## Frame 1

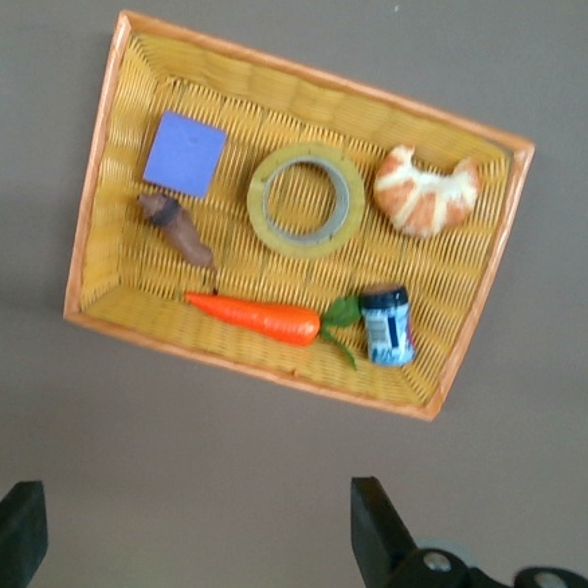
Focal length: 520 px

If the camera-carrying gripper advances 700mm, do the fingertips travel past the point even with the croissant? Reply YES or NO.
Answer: YES
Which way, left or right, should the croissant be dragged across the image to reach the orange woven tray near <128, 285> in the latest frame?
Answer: left
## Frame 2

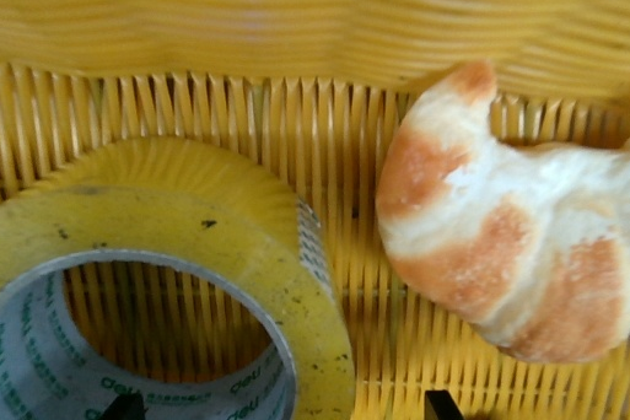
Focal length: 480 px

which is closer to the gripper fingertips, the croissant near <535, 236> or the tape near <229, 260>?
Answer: the tape
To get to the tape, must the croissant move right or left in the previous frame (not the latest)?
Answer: left
